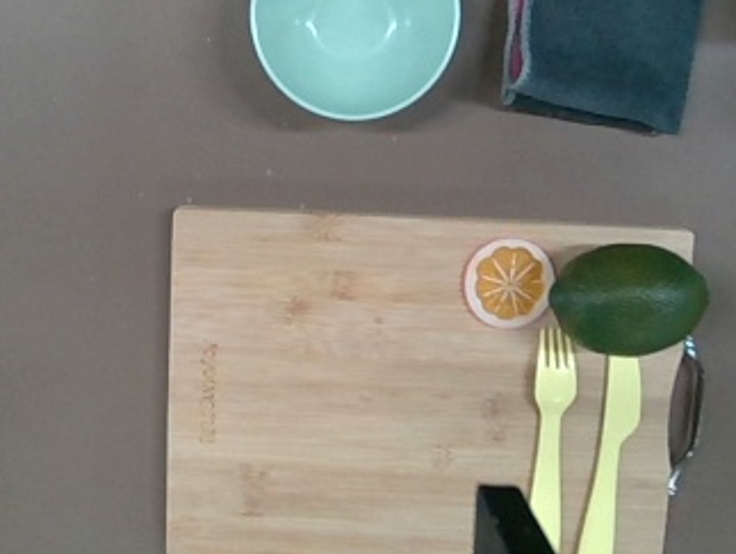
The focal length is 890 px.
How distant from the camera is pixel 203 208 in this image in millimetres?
558

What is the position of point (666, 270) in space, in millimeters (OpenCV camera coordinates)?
(169, -5, 522)

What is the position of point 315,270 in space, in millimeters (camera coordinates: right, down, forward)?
(-34, -5, 567)

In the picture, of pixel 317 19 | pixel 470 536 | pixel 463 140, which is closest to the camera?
pixel 317 19

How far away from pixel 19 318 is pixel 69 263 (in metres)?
0.052

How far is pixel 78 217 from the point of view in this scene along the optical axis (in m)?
0.565

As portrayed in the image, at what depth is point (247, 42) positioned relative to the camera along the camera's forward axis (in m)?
0.547

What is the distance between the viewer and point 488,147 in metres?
0.570

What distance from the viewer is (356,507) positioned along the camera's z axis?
60.4cm

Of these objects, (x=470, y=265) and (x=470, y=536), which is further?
(x=470, y=536)

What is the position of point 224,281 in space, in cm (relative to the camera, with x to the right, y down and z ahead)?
(-9.3, 0.3, 56.5)

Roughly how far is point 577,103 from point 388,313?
17.4cm

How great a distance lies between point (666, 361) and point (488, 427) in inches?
4.79

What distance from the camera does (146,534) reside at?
24.16 inches

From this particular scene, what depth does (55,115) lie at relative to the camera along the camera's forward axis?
55.0 cm

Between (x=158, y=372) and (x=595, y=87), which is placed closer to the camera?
(x=595, y=87)

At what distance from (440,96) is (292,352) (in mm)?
190

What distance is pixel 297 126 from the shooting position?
56.0 centimetres

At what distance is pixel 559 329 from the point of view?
1.899 feet

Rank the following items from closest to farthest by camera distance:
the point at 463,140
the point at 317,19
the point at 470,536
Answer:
the point at 317,19, the point at 463,140, the point at 470,536

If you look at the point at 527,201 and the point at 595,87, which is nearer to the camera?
the point at 595,87

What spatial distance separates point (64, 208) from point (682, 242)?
0.397 m

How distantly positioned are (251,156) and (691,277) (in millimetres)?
273
